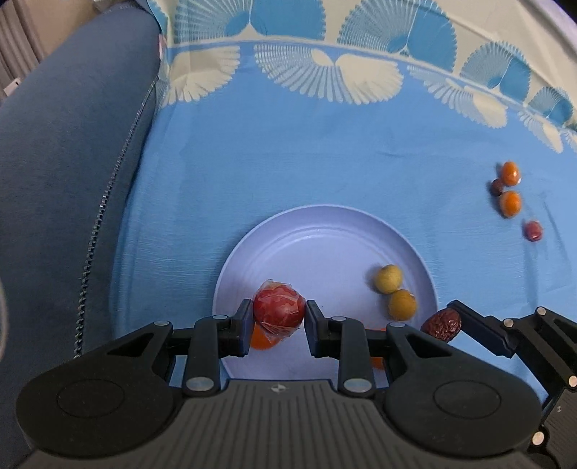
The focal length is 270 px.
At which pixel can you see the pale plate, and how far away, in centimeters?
[324,231], 25.7 centimeters

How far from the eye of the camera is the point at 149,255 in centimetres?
24.5

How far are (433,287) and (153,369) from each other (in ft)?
0.777

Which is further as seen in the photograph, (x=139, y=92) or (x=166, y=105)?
(x=166, y=105)

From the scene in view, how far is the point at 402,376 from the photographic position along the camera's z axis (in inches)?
2.35

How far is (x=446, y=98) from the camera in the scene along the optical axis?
0.393m

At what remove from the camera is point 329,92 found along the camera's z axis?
37.2cm

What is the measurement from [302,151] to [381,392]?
0.301m

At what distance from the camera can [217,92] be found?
1.213 feet

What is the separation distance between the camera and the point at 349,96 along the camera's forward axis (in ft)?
1.215

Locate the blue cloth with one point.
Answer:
(289, 152)

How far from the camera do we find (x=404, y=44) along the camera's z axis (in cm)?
38.6

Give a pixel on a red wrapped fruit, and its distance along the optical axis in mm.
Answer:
(278, 307), 136 mm

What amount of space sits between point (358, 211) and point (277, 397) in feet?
0.720

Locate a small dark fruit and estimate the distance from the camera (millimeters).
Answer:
(497,187), 292 millimeters

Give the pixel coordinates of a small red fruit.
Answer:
[533,231]

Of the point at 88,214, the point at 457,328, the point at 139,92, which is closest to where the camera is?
the point at 457,328

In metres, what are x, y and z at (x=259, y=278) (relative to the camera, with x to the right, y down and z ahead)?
(-0.019, 0.034, 0.238)

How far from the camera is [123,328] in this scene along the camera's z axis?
0.205 meters

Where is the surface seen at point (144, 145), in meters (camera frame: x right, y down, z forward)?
(-0.182, -0.126, 0.308)

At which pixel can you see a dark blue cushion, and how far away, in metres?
[65, 152], 0.170 metres

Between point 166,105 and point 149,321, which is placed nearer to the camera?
point 149,321

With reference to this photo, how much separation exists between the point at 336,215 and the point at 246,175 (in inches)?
4.50
